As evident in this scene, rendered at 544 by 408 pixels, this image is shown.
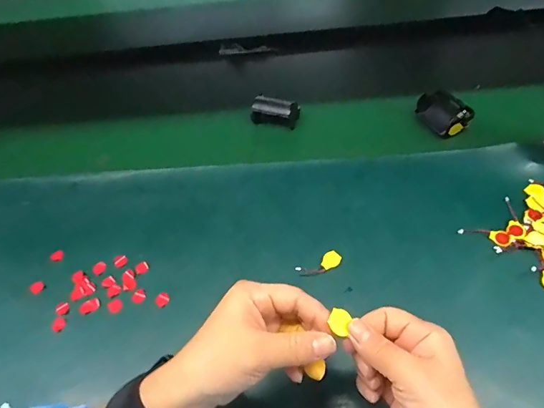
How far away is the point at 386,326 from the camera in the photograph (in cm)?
30.8

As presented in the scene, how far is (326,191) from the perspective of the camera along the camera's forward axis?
53.6 centimetres

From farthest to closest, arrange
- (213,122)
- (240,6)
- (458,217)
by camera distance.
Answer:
(240,6) → (213,122) → (458,217)

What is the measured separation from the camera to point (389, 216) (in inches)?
19.74

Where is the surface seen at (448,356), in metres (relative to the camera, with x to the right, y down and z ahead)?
(0.126, 0.108, 0.278)

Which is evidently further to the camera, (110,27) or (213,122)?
(110,27)

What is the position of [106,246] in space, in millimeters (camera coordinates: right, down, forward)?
(-220, 57, 544)

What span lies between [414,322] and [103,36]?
1.01 meters

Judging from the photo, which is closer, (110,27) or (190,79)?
(190,79)

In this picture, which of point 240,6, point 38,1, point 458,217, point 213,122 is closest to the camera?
point 458,217

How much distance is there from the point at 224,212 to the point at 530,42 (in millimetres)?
615

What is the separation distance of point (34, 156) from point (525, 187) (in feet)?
2.55

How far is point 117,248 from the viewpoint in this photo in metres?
0.54

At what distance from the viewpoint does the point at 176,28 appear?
96.9 cm

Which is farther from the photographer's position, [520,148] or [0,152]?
[0,152]

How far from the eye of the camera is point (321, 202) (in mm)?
525

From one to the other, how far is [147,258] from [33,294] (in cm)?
15.0

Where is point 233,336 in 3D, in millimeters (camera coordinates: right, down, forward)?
(-27, 95, 289)

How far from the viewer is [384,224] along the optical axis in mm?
497

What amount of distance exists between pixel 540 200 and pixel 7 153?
837mm

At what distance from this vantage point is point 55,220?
59.2 centimetres

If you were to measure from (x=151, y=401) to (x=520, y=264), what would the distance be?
1.313ft

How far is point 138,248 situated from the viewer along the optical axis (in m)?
0.54
